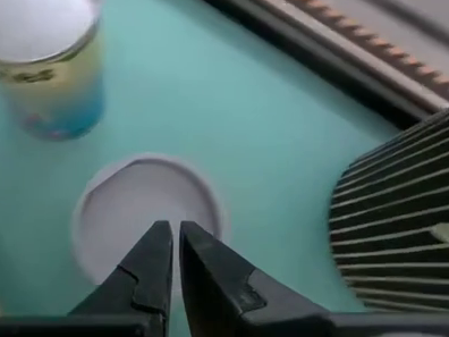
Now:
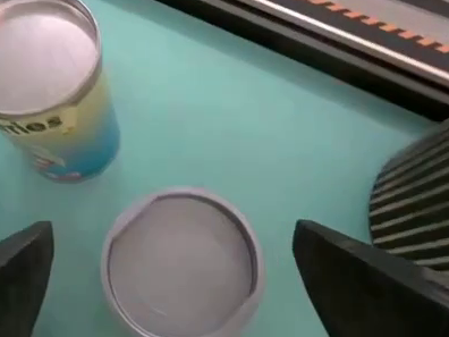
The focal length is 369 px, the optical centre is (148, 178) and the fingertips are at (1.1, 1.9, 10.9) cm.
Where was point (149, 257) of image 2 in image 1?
[120, 212]
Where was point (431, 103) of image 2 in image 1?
[399, 111]
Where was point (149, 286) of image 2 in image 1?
[116, 238]
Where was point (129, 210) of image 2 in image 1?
[107, 169]
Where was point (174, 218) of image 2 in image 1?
[148, 180]
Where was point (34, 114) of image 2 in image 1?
[25, 64]
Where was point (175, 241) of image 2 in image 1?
[145, 201]
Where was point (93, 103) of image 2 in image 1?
[84, 64]
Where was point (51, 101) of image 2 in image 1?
[44, 54]
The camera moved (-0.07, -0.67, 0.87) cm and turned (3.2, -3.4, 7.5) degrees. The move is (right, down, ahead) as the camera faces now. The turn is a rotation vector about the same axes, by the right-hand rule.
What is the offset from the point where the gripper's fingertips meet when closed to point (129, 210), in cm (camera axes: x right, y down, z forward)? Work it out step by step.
Match in image 1: (107, 169)
Lens distortion: small
Corrected for the turn = (107, 169) rotated by (-3.2, 3.4, -7.5) degrees = (130, 194)
Disparity in y = 194 − 210 = -16 px
Pixels from centre = 194 − 178 = 16 px
Depth = (focal length × move down − pixels from centre × move ahead) / disparity = (369 × (-0.67) − 16 × 0.87) / (-16) = (-247.23 − 13.92) / (-16) = -261.15 / (-16) = 16.3 cm
Right of the camera = (x − centre x) × depth / focal length = (129 − 148) × 16.3 / 369 = -0.8 cm
Down from the camera = (y − centre y) × depth / focal length = (210 − 178) × 16.3 / 369 = 1.4 cm
Offset = (right, down, depth) − fingertips = (-0.8, 1.4, 16.3) − (1.1, 1.9, 10.9) = (-1.9, -0.5, 5.4) cm
Would the fingertips close on that exact spot? no
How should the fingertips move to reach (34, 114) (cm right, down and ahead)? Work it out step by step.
Match in image 1: (25, 64)
Lens distortion: small
Corrected for the turn = (25, 64) rotated by (-3.2, 3.4, -7.5) degrees = (38, 103)
Disparity in y = 103 − 114 = -11 px
Pixels from centre = 103 − 178 = -75 px
Depth = (focal length × move down − pixels from centre × move ahead) / disparity = (369 × (-0.67) − (-75) × 0.87) / (-11) = (-247.23 − (-65.25)) / (-11) = -181.98 / (-11) = 16.5 cm
Right of the camera = (x − centre x) × depth / focal length = (34 − 148) × 16.5 / 369 = -5.1 cm
Down from the camera = (y − centre y) × depth / focal length = (114 − 178) × 16.5 / 369 = -2.9 cm
Offset = (right, down, depth) − fingertips = (-5.1, -2.9, 16.5) − (1.1, 1.9, 10.9) = (-6.2, -4.8, 5.6) cm
Would the fingertips close on that exact spot? no
